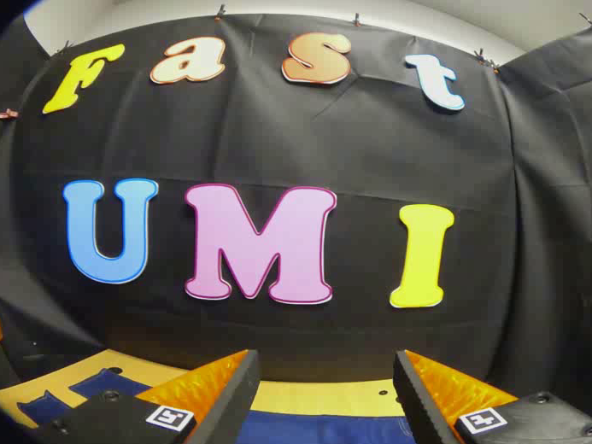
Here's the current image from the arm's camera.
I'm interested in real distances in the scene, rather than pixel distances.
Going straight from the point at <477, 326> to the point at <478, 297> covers 0.120 m.
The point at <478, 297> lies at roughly 0.704 m from the camera.
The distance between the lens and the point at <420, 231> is 0.686 m.
